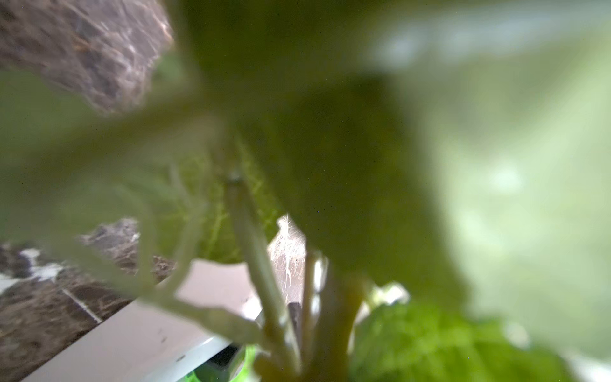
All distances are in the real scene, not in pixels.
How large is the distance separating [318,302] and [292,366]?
1.9 cm

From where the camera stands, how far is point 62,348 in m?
0.082

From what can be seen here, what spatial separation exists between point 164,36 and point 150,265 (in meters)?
0.098

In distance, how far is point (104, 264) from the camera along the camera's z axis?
8.9cm

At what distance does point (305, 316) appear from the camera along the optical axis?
0.274 ft

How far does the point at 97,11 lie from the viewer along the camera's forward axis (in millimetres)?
70

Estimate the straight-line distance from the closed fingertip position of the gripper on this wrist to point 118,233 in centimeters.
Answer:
8.6

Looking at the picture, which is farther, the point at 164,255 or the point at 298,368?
the point at 164,255

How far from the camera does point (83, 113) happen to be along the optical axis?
0.236 ft

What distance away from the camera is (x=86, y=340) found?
0.088 metres

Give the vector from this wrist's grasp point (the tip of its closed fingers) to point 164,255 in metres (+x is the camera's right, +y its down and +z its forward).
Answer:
(-0.071, -0.019, 0.015)

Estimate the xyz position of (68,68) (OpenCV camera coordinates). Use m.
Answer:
(-0.073, -0.036, 0.067)

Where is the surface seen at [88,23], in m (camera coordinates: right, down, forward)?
(-0.069, -0.050, 0.068)

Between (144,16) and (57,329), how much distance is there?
115mm

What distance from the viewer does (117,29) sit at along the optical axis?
0.076 meters

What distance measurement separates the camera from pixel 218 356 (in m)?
0.104

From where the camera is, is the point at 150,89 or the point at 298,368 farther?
the point at 150,89

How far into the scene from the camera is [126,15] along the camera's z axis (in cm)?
7.7

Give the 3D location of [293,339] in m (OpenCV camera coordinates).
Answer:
(-0.003, 0.047, 0.072)

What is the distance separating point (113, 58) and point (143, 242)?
7.0cm

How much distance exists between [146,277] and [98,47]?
3.58 inches
